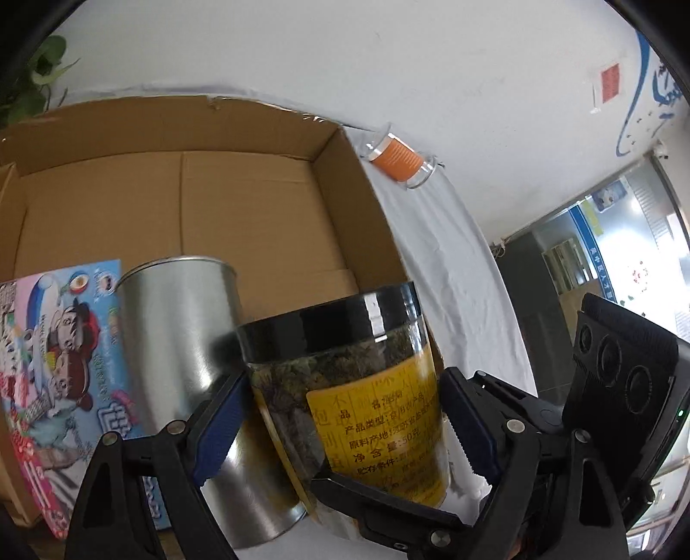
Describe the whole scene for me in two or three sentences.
A black gripper is around a clear jar with a black lid and a yellow label, over an open cardboard box. A plain silver metal cylinder and a colourful package with cartoon characters are next to the jar. Behind the box are a white-covered table, a small clear container with an orange label, a white wall and a glass doorway.
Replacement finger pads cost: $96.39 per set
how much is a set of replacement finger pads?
A set costs $96.39.
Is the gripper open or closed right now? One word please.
Open
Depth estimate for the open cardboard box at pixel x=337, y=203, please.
29.0 cm
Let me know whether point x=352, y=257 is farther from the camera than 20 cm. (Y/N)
Y
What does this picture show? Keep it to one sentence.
A robot-style gripper with its fingers around a black-lidded jar at a cardboard box that also holds a metal cylinder and a cartoon-printed package.
